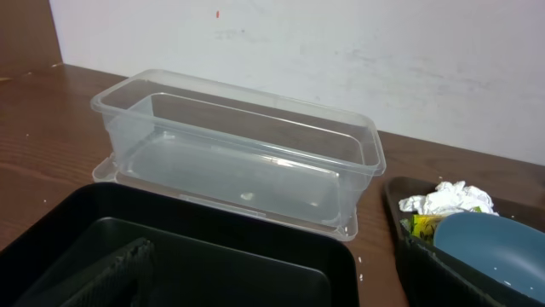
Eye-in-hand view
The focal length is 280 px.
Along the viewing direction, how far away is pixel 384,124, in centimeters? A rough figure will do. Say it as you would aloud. Sixty-one centimetres.
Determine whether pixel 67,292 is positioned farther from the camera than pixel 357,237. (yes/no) No.
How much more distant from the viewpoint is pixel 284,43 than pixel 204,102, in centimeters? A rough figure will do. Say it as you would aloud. Fourteen centimetres.
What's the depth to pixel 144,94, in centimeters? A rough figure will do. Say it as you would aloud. Thirty-eight centimetres.
